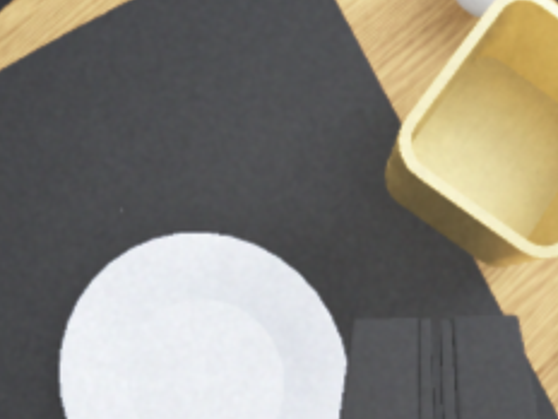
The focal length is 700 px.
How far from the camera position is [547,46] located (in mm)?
344

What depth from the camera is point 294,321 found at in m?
0.38

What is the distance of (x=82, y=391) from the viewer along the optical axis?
0.38 metres

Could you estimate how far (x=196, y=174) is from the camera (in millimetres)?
405

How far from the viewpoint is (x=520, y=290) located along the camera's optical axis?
384 millimetres

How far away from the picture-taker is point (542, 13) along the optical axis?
31.9 centimetres

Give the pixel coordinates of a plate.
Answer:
[203, 379]

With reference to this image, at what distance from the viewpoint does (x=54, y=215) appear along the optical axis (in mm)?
408

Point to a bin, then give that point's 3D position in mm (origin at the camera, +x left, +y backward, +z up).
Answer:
(520, 133), at (-140, -390, 44)

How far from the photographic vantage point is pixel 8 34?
0.43 meters
